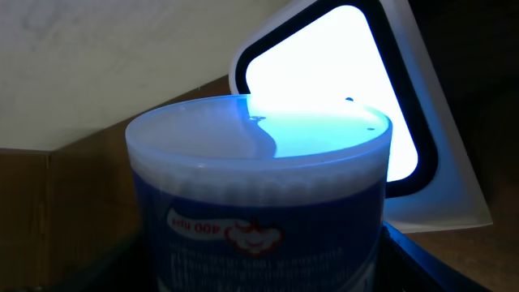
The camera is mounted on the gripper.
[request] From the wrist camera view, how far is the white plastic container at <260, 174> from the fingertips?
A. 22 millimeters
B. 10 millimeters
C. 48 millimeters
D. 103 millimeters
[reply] C
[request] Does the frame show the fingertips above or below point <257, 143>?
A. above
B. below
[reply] B
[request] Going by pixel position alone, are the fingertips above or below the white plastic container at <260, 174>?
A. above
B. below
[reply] B
